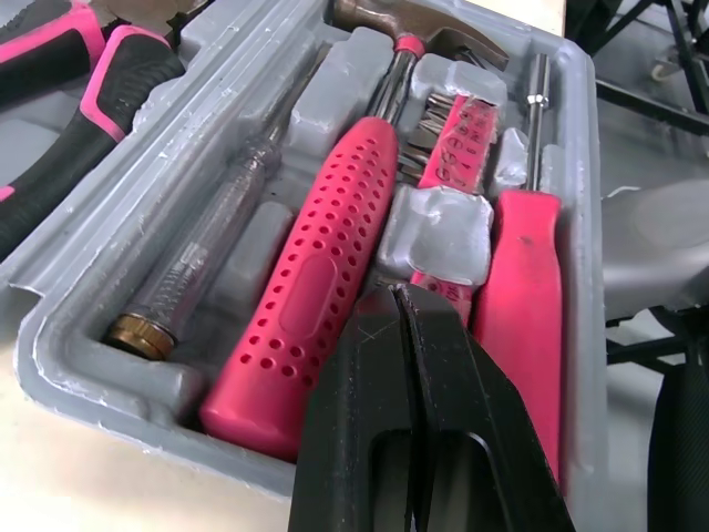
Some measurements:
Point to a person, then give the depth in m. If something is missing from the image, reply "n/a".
n/a

Relative to the camera, is the spot at pixel [90, 293] nearer than the spot at pixel [663, 265]? (yes/no)
yes

I'm wondering how far the pink-handled hammer near [322, 288] is from the spot at pixel [295, 36]. If something is missing from the image, reply "n/a".
0.109 meters

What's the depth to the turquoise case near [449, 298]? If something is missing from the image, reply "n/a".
n/a

